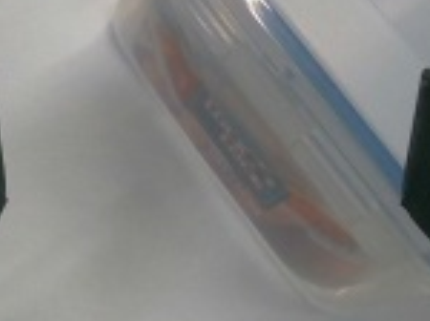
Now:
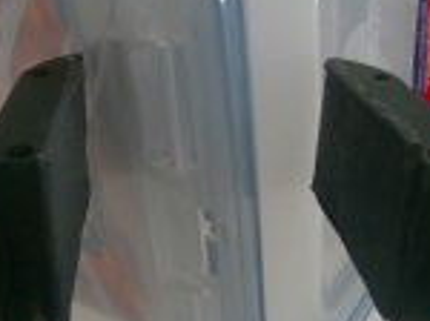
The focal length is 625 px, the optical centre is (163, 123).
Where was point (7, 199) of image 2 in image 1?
on the gripper
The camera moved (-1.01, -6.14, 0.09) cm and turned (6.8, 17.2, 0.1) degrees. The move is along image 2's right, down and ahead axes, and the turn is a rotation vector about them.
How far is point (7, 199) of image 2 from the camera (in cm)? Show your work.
In image 1: it moves with the camera, so can't triangulate
Estimated depth ≈ 7.8 cm
